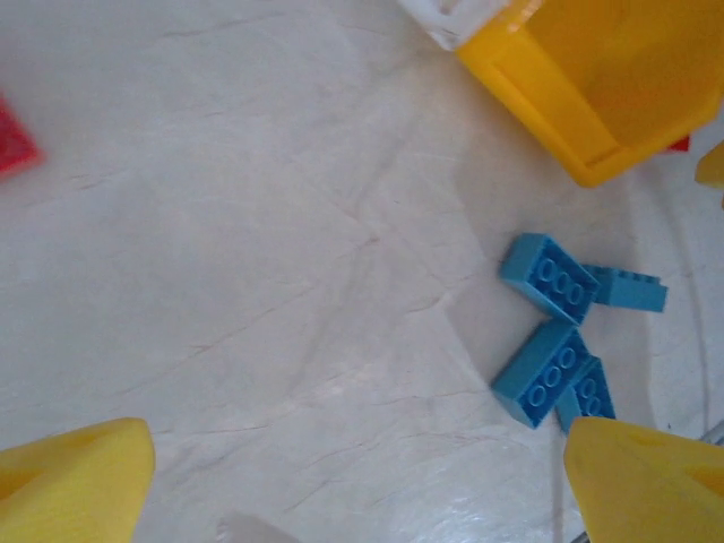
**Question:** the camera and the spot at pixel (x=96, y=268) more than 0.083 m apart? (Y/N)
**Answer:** Y

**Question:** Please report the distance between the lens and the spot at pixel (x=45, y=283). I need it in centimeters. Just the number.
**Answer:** 16.5

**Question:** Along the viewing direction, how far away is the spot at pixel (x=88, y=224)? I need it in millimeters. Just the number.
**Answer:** 169

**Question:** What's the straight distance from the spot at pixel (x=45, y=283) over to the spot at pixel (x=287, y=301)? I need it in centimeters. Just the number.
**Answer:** 9.7

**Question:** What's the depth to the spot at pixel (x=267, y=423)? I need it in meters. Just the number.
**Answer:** 0.215

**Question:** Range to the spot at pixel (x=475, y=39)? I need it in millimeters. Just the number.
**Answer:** 195

